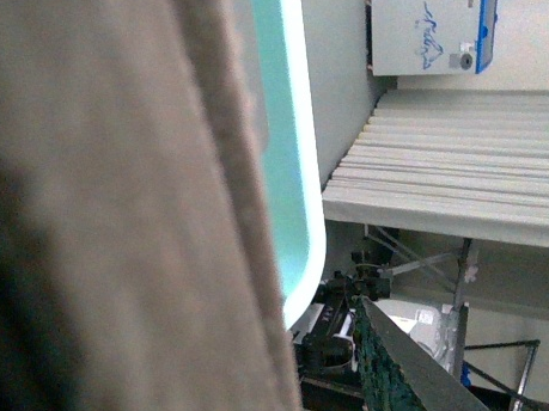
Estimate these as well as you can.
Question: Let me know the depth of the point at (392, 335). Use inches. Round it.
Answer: approximately 3 inches

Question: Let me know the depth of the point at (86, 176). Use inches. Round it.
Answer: approximately 3 inches

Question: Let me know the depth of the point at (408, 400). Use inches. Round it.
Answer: approximately 3 inches

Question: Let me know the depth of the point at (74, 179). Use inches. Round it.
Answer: approximately 3 inches

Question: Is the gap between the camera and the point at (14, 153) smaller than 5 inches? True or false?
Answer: true

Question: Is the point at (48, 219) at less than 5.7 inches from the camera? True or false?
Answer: true

